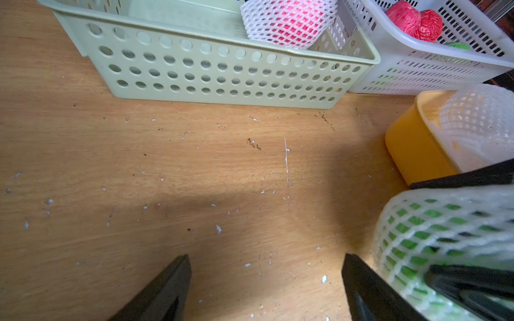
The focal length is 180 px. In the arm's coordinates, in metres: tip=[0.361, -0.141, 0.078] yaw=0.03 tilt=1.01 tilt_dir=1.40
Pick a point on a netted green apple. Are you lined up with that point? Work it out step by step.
Netted green apple: pixel (434, 230)
Where the gripper would land if it went straight down: (239, 267)
Offset right in the picture ≈ 0.098 m
Offset up in the picture ≈ 0.016 m
Picture right, in the arm's axes = (cos(yaw), sin(yaw)) = (cos(0.03), sin(0.03)) = (1.000, 0.030)
Picture up, in the arm's axes = (-sin(yaw), cos(yaw)) = (-0.030, 1.000)
Move = offset right · picture right + offset up · picture up = 0.098 · (1.000, 0.030) + 0.016 · (-0.030, 1.000) = (0.098, 0.019) m
Target = tip + move = (0.361, -0.141) + (0.098, 0.019) = (0.459, -0.122) m
Distance to move = √(0.098² + 0.019²) = 0.100 m
Lined up (within 0.02 m)? 0.100 ≥ 0.02, so no
